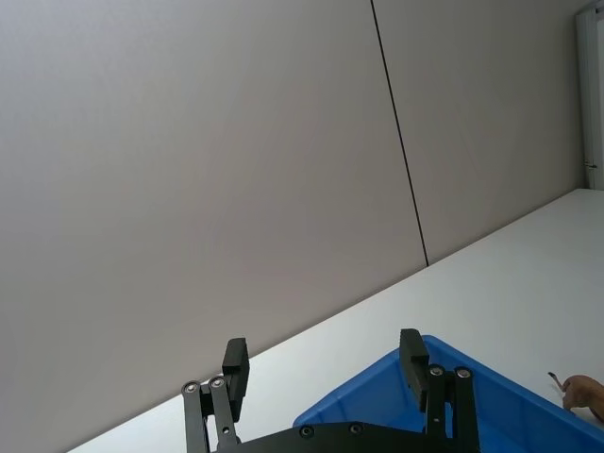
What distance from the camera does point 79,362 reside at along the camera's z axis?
1.575 feet

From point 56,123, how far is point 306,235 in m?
0.36

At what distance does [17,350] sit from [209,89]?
0.41 m

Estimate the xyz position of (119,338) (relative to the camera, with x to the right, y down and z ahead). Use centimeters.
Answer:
(-24.7, 15.8, 49.6)

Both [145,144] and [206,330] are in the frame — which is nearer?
[145,144]

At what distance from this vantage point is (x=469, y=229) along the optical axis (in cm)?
71.4

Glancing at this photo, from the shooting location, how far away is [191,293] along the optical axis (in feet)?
1.72

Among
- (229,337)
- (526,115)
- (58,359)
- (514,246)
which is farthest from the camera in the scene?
(526,115)

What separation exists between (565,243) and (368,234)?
339mm

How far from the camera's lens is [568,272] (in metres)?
0.56

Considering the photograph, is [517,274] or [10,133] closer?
[10,133]

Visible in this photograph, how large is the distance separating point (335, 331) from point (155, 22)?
491mm

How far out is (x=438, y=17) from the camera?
1.986ft

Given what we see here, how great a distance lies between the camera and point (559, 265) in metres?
0.58

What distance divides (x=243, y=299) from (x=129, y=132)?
0.28m

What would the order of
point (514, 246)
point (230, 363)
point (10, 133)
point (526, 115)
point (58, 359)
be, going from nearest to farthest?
point (230, 363), point (10, 133), point (58, 359), point (514, 246), point (526, 115)

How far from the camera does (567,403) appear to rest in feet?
1.10

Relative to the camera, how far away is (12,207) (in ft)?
1.41

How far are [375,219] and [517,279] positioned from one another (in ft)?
0.78

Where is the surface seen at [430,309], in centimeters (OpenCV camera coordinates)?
(19.4, 13.4, 56.5)

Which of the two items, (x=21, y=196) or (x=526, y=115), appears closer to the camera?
(x=21, y=196)

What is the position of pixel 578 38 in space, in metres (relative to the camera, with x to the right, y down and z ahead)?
(0.532, -0.352, 0.712)

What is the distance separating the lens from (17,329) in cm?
44.9
